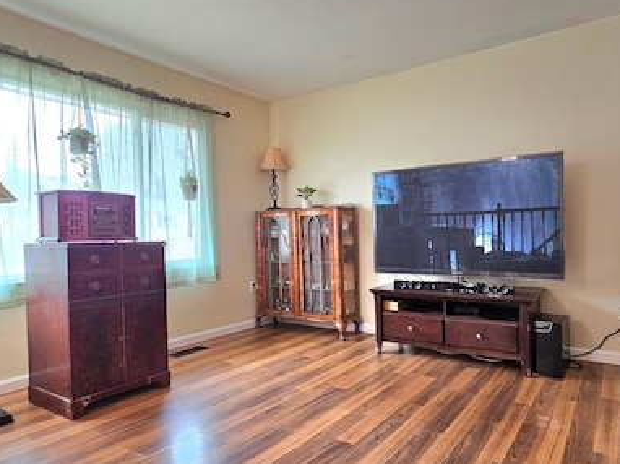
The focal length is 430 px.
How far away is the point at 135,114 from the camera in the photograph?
3497mm

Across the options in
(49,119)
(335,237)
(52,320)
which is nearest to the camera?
(52,320)

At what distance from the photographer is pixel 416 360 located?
317cm

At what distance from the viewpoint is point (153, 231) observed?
11.8 ft

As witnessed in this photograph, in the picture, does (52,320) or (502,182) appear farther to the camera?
(502,182)

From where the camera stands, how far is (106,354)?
2602 millimetres

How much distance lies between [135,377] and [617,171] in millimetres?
3472

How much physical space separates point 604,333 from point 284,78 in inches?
133

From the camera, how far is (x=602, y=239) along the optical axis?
2925mm

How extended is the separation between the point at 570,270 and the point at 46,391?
3535 mm

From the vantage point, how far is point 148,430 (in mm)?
2221

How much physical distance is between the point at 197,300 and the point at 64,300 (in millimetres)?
1547

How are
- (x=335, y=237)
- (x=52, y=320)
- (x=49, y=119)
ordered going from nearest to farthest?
(x=52, y=320) → (x=49, y=119) → (x=335, y=237)

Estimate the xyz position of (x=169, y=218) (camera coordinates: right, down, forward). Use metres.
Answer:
(-1.17, -0.11, 3.72)

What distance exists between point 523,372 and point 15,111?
370 cm

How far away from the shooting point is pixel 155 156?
3.62m

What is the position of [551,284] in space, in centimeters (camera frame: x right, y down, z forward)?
(182, 40, 314)

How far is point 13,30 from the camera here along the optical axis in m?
2.89

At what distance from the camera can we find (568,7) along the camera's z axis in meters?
2.74

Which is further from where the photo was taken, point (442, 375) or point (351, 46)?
point (351, 46)

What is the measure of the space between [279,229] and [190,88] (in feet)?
5.07

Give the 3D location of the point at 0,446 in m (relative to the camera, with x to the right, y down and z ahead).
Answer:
(-1.46, 1.02, 2.12)

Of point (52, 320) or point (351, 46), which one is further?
point (351, 46)
